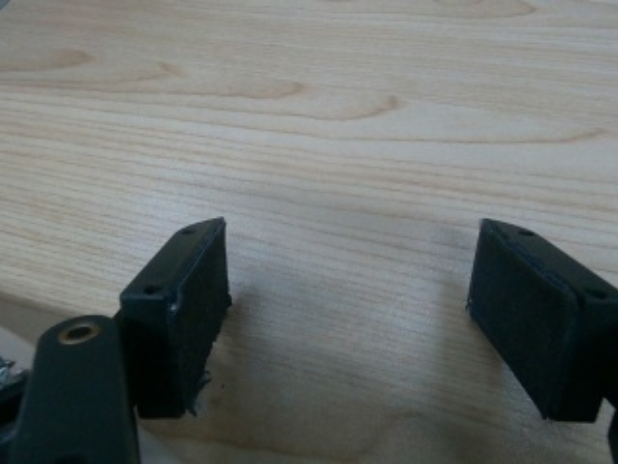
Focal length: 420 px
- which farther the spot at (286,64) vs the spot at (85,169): The spot at (286,64)
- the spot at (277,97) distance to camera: 145 mm
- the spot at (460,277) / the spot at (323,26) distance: 113 mm
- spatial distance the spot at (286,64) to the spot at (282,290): 88 mm
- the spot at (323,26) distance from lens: 164 mm
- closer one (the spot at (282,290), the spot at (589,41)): The spot at (282,290)
